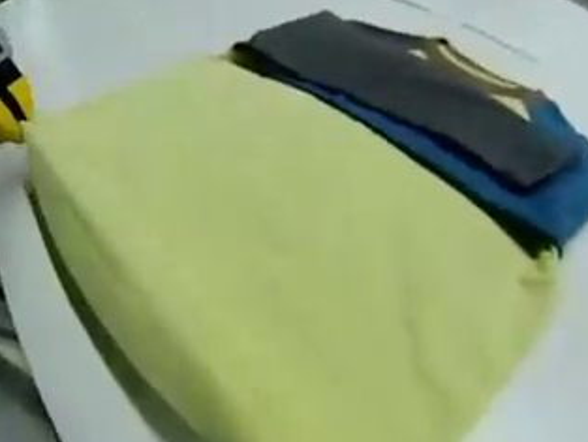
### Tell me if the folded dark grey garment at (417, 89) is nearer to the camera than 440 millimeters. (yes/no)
yes

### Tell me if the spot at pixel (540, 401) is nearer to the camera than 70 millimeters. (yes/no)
no

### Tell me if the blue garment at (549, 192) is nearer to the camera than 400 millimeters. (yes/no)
yes

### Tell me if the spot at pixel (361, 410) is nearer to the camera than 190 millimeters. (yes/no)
yes

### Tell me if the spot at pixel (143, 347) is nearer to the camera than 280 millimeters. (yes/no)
yes

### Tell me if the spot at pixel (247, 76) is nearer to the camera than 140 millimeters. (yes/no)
no

